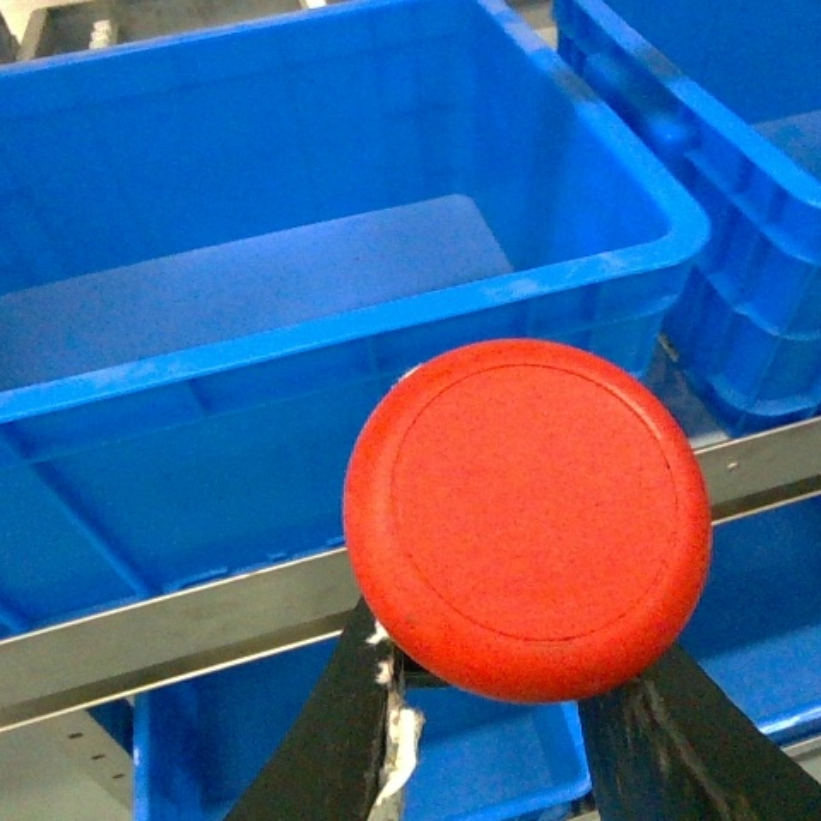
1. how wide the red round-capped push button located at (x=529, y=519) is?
~35mm
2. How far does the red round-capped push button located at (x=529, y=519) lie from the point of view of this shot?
~64mm
